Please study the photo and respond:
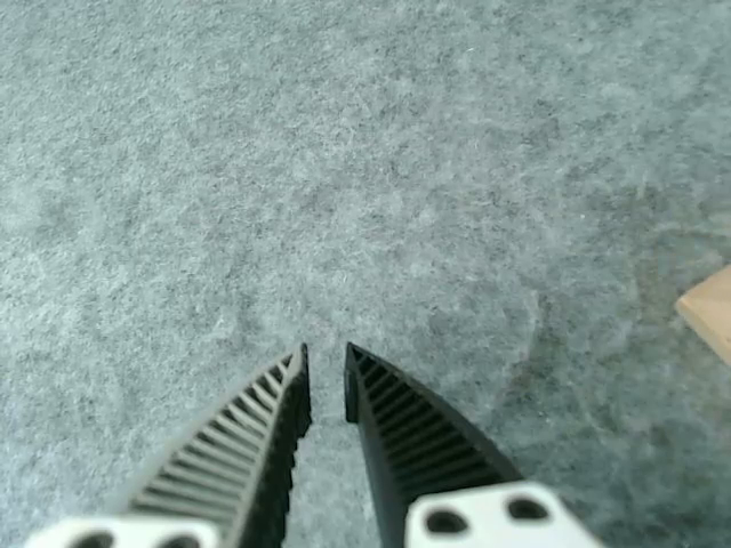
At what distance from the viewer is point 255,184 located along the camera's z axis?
197 mm

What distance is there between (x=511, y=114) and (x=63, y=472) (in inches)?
7.82

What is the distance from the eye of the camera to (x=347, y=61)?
0.21m

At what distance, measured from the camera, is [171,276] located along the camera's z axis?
0.19 m

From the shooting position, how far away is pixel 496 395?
150 mm

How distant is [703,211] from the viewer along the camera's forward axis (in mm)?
156

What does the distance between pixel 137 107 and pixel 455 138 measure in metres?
0.14

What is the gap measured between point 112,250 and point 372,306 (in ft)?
0.36

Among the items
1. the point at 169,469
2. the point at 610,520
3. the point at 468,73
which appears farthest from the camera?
the point at 468,73

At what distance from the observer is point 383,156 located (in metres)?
0.18

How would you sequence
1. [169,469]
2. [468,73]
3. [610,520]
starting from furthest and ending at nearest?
[468,73]
[610,520]
[169,469]

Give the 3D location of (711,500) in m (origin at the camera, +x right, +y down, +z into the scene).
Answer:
(0.092, 0.060, 0.134)

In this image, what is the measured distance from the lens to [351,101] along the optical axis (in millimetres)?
199

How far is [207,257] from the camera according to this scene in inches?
7.58

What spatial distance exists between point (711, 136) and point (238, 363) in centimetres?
16.9

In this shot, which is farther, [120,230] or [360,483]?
[120,230]

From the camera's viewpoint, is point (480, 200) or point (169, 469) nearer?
point (169, 469)

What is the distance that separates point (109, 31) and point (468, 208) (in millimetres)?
194

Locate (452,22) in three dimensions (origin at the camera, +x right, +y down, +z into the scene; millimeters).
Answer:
(37, -96, 201)

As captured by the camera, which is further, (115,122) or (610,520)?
(115,122)

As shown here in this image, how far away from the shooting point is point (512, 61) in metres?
0.19

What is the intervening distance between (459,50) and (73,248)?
0.554 feet

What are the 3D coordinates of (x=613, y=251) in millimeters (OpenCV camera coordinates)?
(77, -6, 155)
